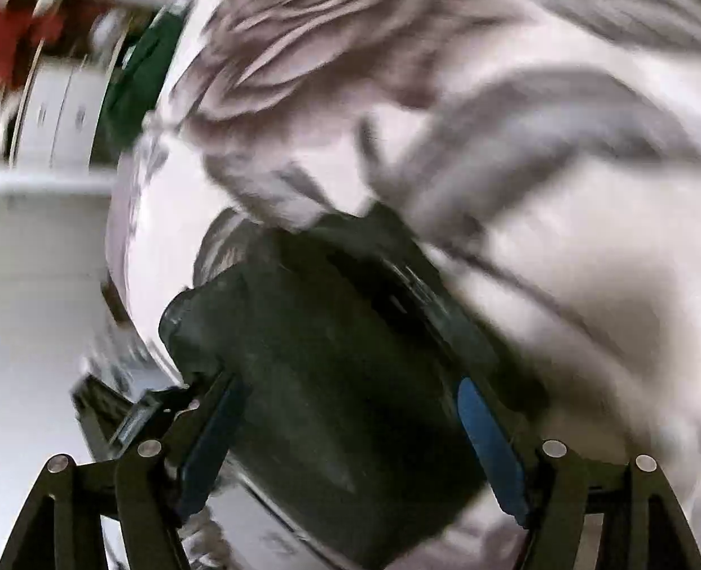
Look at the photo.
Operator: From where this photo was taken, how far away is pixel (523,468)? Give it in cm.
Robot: 6.6
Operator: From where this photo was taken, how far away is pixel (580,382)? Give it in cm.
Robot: 13.2
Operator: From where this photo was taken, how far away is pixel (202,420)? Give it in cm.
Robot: 8.2
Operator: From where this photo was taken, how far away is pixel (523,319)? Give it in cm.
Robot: 15.0
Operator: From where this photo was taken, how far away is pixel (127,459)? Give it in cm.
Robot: 6.2
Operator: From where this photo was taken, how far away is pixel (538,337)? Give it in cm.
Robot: 14.6
